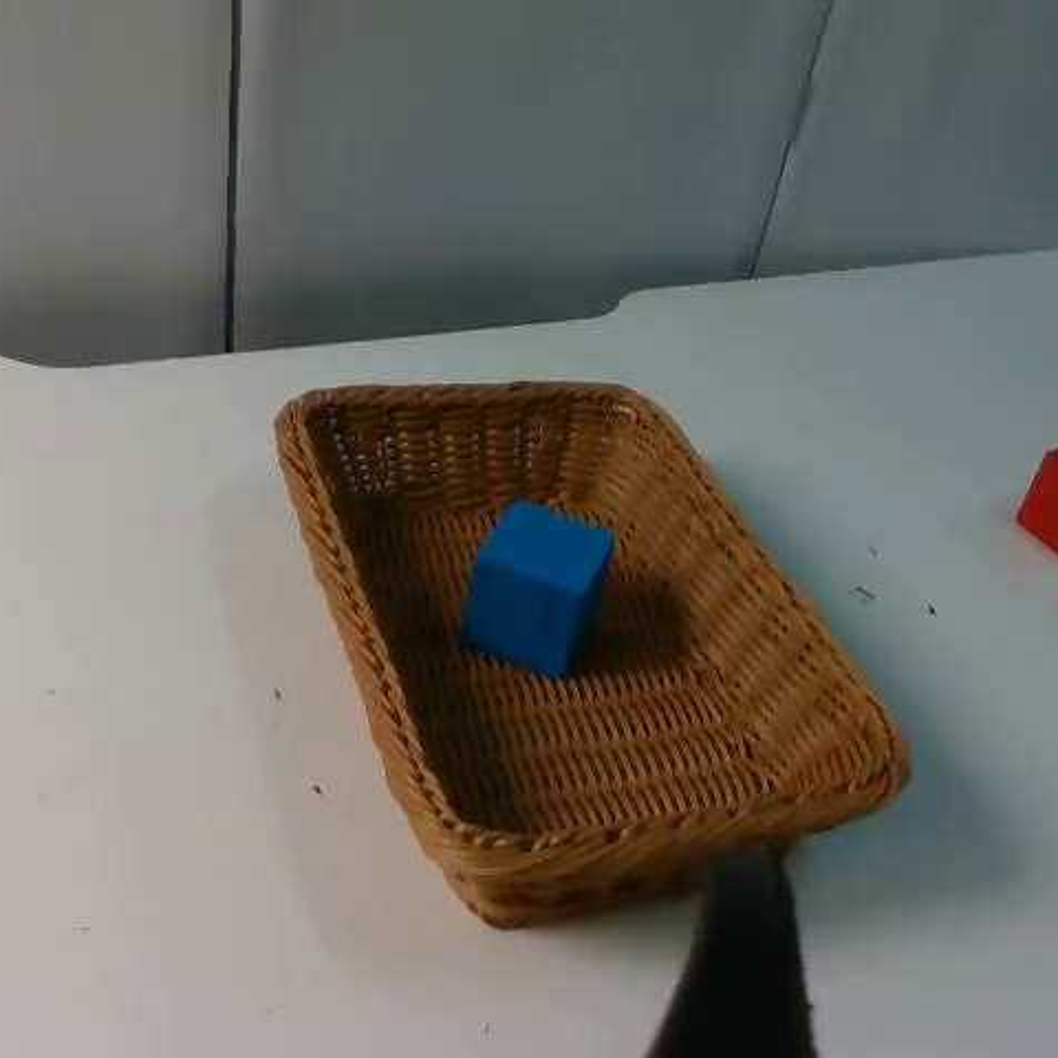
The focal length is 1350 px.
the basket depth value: 58.1 centimeters
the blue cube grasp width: 5.4 centimeters
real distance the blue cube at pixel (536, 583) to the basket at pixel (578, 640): 3.6 centimeters
